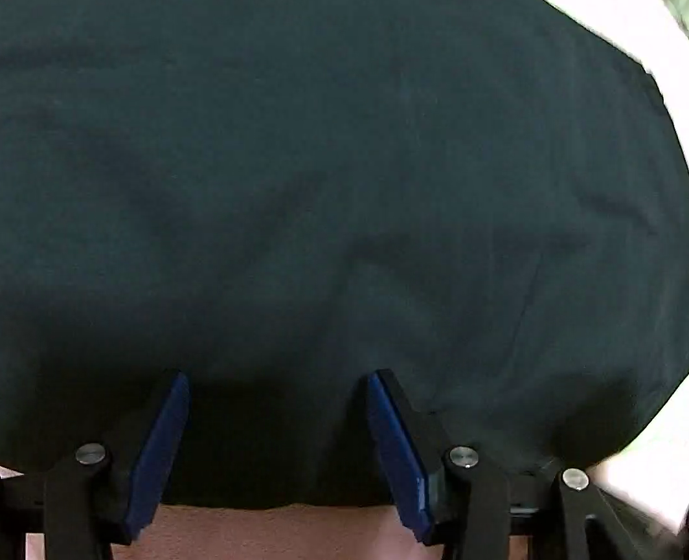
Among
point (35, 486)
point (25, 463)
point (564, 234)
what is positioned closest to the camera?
point (35, 486)

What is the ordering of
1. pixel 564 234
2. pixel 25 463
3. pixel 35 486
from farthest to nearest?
1. pixel 564 234
2. pixel 25 463
3. pixel 35 486

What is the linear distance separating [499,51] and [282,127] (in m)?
0.134

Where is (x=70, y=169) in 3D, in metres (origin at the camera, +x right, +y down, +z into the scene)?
(-0.091, -0.038, 0.110)

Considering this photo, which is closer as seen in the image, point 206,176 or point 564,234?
point 206,176

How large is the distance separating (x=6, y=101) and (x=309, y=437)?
6.71 inches

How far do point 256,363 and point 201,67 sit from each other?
0.355 feet

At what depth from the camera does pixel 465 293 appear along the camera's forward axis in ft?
0.509

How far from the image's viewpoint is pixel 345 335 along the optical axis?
137 mm

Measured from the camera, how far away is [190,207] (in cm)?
12.2

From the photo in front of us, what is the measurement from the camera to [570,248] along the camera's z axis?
7.06 inches

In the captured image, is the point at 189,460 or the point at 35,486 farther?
the point at 189,460

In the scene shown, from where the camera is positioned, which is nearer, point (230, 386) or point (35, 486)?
point (35, 486)

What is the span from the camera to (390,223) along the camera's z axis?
0.145m

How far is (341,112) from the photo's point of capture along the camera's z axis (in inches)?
5.64

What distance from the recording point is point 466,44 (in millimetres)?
171

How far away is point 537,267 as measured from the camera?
0.170m

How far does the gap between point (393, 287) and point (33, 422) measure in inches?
5.29

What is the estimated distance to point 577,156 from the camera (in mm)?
188

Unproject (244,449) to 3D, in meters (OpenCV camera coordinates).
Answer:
(-0.032, 0.057, 0.124)

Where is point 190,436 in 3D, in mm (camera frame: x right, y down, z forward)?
(-49, 52, 119)

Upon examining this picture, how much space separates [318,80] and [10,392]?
159mm
